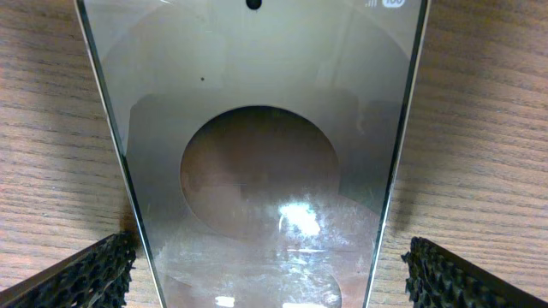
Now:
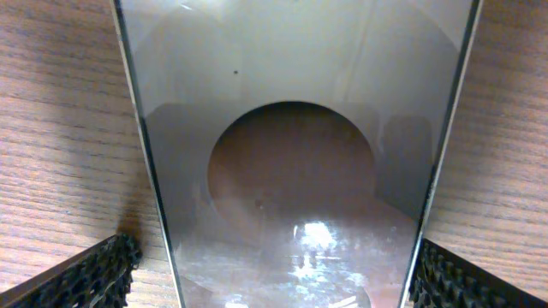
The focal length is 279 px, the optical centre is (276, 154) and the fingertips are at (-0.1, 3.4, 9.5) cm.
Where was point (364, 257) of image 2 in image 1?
[332, 248]
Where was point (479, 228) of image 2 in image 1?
[440, 218]
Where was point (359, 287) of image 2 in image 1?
[329, 276]
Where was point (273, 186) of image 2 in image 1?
[245, 185]
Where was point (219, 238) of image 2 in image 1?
[195, 235]
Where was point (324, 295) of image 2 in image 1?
[297, 285]
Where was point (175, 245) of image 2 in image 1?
[153, 244]
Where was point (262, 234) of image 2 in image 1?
[236, 230]
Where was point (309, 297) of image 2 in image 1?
[283, 287]
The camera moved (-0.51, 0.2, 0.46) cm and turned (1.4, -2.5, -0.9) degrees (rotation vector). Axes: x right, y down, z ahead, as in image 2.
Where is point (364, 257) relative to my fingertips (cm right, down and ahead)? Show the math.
Match in image 1: (332, 248)
Lens distortion: small
Corrected for the turn = (332, 248) rotated by (-1.4, 2.5, 0.9) degrees = (344, 258)
Parallax in x = 344 - 364 = -20 px
Pixels from centre = 344 - 276 = 68 px
Depth = (focal length * move right - pixels from centre * move ahead) / parallax = (279 * (-0.51) - 68 * 0.46) / (-20) = (-142.29 - 31.28) / (-20) = -173.57 / (-20) = 8.7 cm
Right of the camera = (x - centre x) * depth / focal length = (364 - 276) * 8.7 / 279 = 2.7 cm
Down from the camera = (y - centre y) * depth / focal length = (257 - 154) * 8.7 / 279 = 3.2 cm
Offset = (right, down, depth) - fingertips = (2.7, 3.2, 8.7) - (-0.1, 3.4, 9.5) = (2.8, -0.2, -0.8) cm
Between the fingers? maybe
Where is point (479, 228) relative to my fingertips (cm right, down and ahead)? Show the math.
Match in image 1: (440, 218)
Lens distortion: small
Corrected for the turn = (440, 218) rotated by (-1.4, 2.5, 0.9) degrees = (457, 230)
Parallax in x = 457 - 479 = -22 px
Pixels from centre = 457 - 276 = 181 px
Depth = (focal length * move right - pixels from centre * move ahead) / parallax = (279 * (-0.51) - 181 * 0.46) / (-22) = (-142.29 - 83.26) / (-22) = -225.55 / (-22) = 10.3 cm
Right of the camera: about 7.7 cm
Down from the camera: about 2.8 cm
Offset = (right, down, depth) - fingertips = (7.7, 2.8, 10.3) - (-0.1, 3.4, 9.5) = (7.8, -0.6, 0.8) cm
Between the fingers? no
